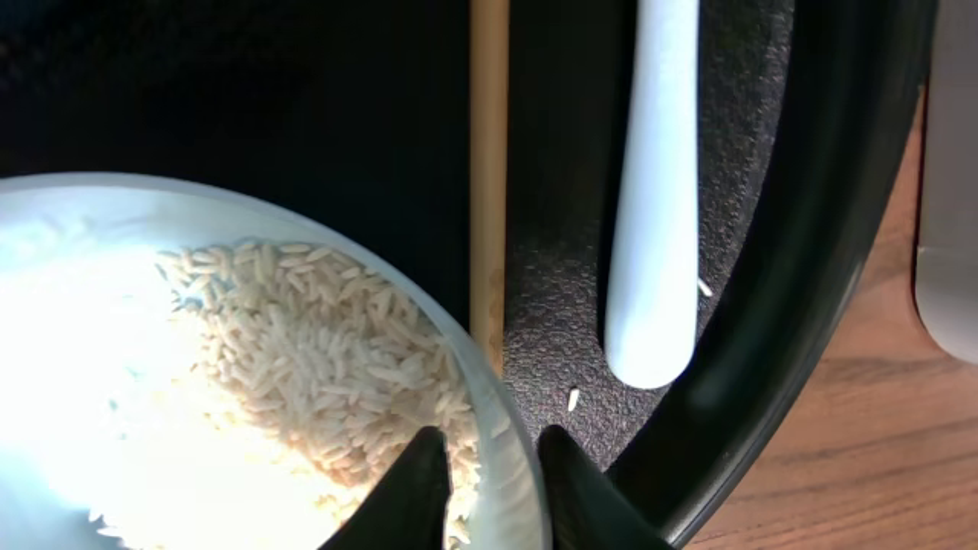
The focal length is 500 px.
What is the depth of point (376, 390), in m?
0.106
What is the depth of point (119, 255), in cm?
9.9
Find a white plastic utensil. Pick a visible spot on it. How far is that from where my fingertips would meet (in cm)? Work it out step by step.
Where the fingertips would meet: pixel (488, 452), depth ≈ 9.5 cm
White plastic utensil: pixel (650, 315), depth ≈ 11.1 cm
Forward = object depth − fingertip depth = 11.1 − 9.5 = 1.6 cm
Right of the fingertips ≈ 3.6 cm
Down from the fingertips ≈ -2.5 cm
Distance = √(forward² + right² + down²) = √(1.6² + 3.6² + (-2.5)²) = 4.7 cm
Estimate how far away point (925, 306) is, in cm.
12.9
